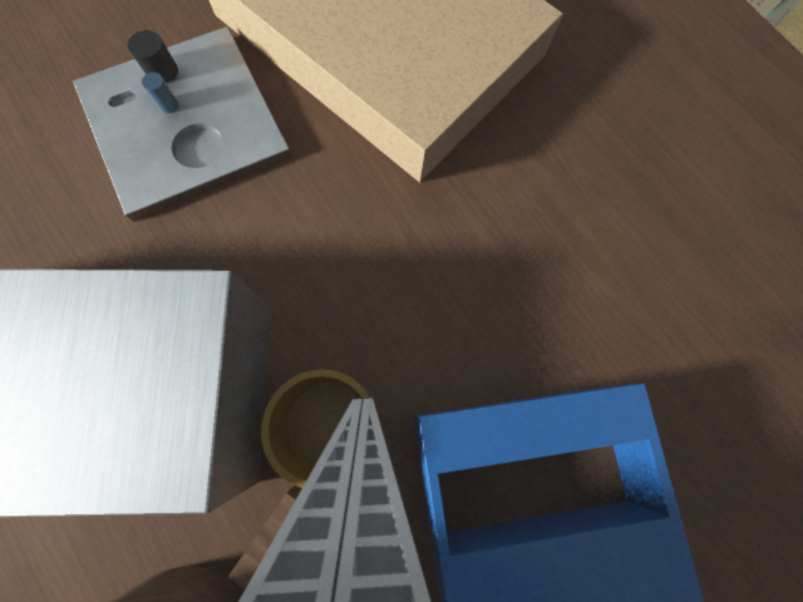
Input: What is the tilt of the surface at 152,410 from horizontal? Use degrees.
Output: 0
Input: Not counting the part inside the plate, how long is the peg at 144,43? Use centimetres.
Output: 2.5
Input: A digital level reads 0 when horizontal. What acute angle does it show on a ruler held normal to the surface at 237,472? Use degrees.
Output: 0
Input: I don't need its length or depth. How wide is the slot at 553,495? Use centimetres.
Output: 4.0
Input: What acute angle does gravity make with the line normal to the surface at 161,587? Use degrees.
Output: 87
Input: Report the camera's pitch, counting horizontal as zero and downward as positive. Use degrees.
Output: 76
